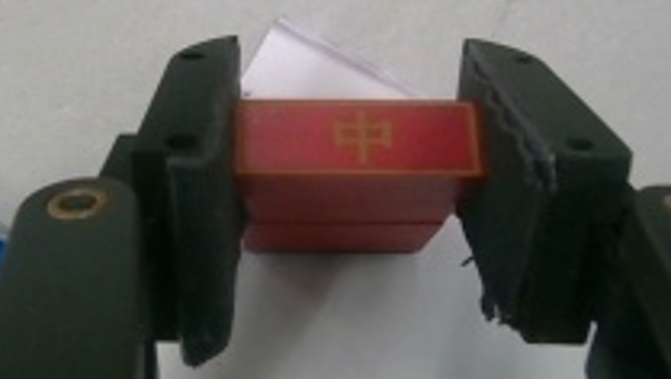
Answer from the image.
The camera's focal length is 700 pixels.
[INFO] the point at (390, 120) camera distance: 10.5 centimetres
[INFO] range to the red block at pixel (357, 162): 10.2 centimetres
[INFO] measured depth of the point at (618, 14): 15.3 centimetres
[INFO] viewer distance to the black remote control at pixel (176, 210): no black remote control in view
